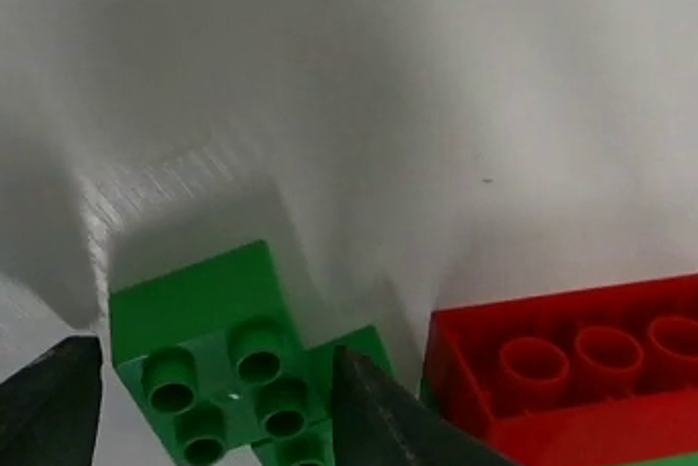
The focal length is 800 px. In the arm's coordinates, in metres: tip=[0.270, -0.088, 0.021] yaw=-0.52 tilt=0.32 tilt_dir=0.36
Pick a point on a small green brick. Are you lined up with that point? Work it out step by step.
Small green brick: at (209, 356)
Going straight down, the gripper lands at: (210, 360)
Gap right in the picture ≈ -0.001 m
Gap up in the picture ≈ 0.008 m
Picture right, in the arm's axes = (cos(yaw), sin(yaw)) = (cos(-0.52), sin(-0.52)) = (0.868, -0.497)
Picture up, in the arm's axes = (-sin(yaw), cos(yaw)) = (0.497, 0.868)
Move = gap right · picture right + gap up · picture up = -0.001 · (0.868, -0.497) + 0.008 · (0.497, 0.868) = (0.003, 0.007) m
Goal = tip + move = (0.270, -0.088) + (0.003, 0.007) = (0.273, -0.081) m
Distance to move = √(0.003² + 0.007²) = 0.008 m
Lined up (within 0.02 m)? 0.008 < 0.02, so yes
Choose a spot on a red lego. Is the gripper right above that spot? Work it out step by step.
Red lego: at (576, 381)
Going straight down, the gripper lands at: (210, 360)
Gap right in the picture ≈ 0.072 m
Gap up in the picture ≈ -0.009 m
Picture right, in the arm's axes = (cos(yaw), sin(yaw)) = (cos(-0.52), sin(-0.52)) = (0.868, -0.497)
Picture up, in the arm's axes = (-sin(yaw), cos(yaw)) = (0.497, 0.868)
Move = gap right · picture right + gap up · picture up = 0.072 · (0.868, -0.497) + (-0.009) · (0.497, 0.868) = (0.058, -0.044) m
Goal = tip + move = (0.270, -0.088) + (0.058, -0.044) = (0.328, -0.132) m
Distance to move = √(0.058² + (-0.044)²) = 0.073 m
Lined up (within 0.02 m)? 0.073 ≥ 0.02, so no
